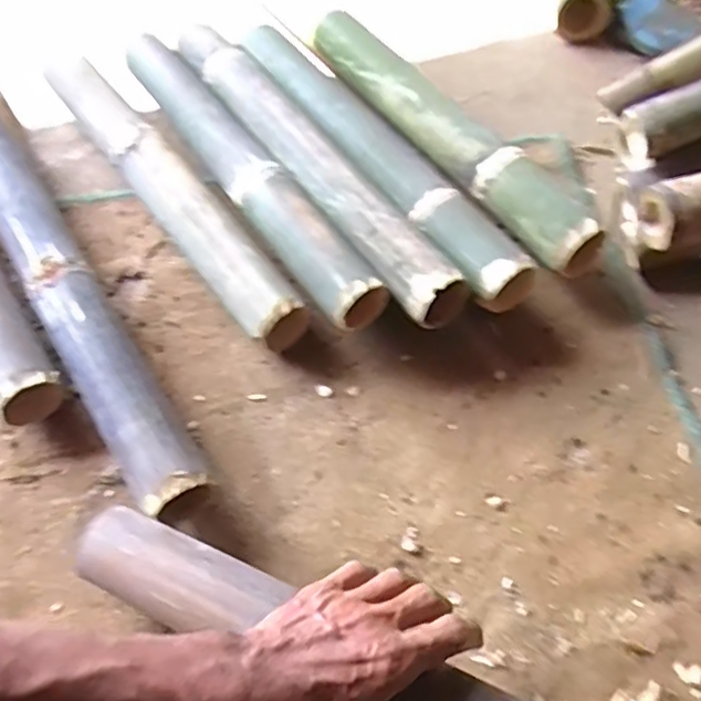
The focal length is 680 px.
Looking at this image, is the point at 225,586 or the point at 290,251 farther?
the point at 290,251

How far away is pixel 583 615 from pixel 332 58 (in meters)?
0.694

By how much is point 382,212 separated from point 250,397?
222mm

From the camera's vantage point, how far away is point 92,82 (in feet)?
2.553

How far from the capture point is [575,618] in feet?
1.825

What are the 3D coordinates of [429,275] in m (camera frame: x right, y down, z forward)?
(0.072, -0.068, 0.621)

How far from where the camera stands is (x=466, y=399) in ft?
2.180

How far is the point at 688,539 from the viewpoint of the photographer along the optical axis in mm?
585

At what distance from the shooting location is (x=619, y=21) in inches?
36.08

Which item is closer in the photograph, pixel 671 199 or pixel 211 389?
pixel 671 199

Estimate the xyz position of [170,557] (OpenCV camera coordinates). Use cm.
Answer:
(-13.8, 15.9, 52.2)

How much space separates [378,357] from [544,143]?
363mm

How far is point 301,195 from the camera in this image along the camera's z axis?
0.702 m

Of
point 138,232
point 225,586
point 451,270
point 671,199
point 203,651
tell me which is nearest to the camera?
point 203,651

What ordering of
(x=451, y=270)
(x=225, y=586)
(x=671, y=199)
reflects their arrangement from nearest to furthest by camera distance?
(x=225, y=586) < (x=671, y=199) < (x=451, y=270)

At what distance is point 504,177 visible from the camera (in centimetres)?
70.4

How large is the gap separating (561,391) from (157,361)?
402 millimetres

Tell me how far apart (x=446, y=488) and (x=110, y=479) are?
0.308 m

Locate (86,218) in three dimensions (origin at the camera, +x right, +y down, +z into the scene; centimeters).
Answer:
(-30.6, -15.3, 79.2)

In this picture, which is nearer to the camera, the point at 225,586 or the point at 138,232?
the point at 225,586

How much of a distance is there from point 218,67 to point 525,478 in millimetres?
592

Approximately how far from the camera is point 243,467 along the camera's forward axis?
0.634 meters

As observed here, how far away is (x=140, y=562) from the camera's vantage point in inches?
20.22
